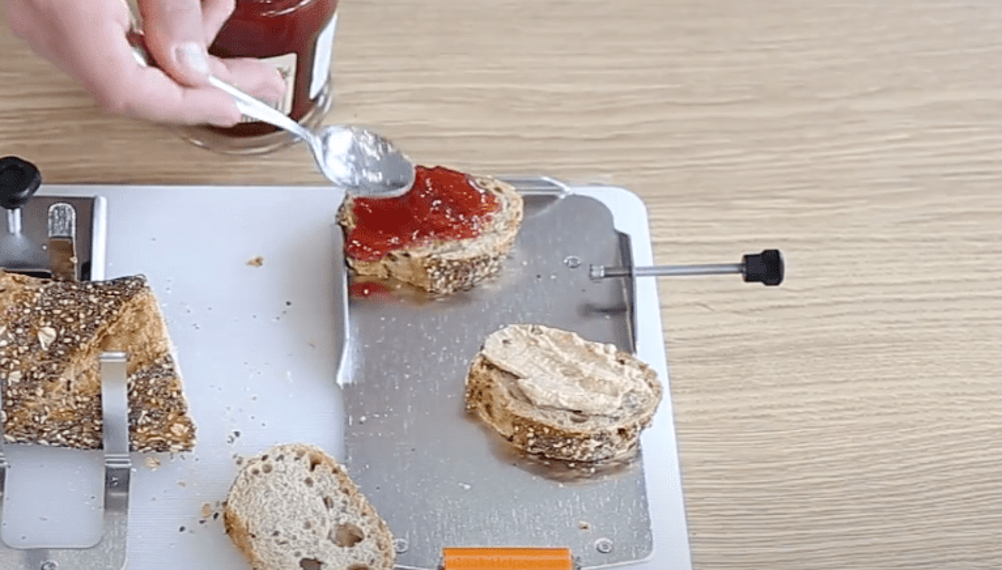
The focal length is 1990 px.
How much jaw opening does the bread slice with red jam at <433, 230> require?
A: 53 millimeters
B: 125 millimeters
C: 81 millimeters
A
Give me the longest visible dimension of the metal rod with knob at <746, 268>.
A: 20 millimeters
B: 32 millimeters
C: 80 millimeters
D: 50 millimeters
C
the slice of bread at <563, 392> broader than 20 millimeters
A: Yes
B: No
A
For a two-finger grasp, how wide is the threaded metal rod at <666, 271>?
4 millimeters.
